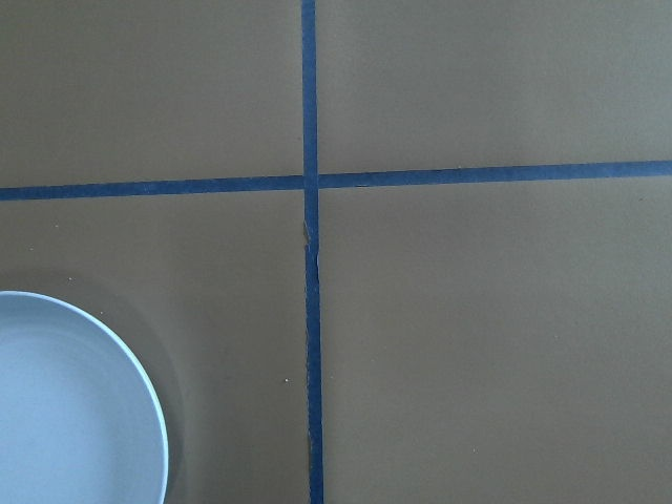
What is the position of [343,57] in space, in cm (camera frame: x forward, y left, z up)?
(34.8, -0.5, 13.8)

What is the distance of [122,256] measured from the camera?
36.0 cm

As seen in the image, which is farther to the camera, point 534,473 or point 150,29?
point 150,29

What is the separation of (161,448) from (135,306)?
0.336 feet

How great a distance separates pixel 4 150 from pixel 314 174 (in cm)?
24.0

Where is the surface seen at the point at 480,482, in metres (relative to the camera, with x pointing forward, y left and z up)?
(0.334, -0.098, -0.160)

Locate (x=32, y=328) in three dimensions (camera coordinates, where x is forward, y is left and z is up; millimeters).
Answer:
(356, 224, -57)

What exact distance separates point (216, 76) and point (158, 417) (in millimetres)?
244

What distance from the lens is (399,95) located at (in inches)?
13.54

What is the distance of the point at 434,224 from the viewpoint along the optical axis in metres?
0.340

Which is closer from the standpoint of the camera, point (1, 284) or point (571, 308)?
point (571, 308)

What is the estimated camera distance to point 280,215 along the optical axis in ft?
1.147

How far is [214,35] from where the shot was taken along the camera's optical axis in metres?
0.356

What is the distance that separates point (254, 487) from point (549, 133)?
32.4cm

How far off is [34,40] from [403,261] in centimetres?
32.7

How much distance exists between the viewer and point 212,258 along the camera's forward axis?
35.4cm

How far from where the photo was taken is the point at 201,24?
0.357m

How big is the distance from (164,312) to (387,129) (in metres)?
0.209

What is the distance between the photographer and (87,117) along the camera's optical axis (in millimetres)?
364

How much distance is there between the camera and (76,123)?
14.35 inches

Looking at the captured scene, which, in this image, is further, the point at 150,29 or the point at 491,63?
the point at 150,29
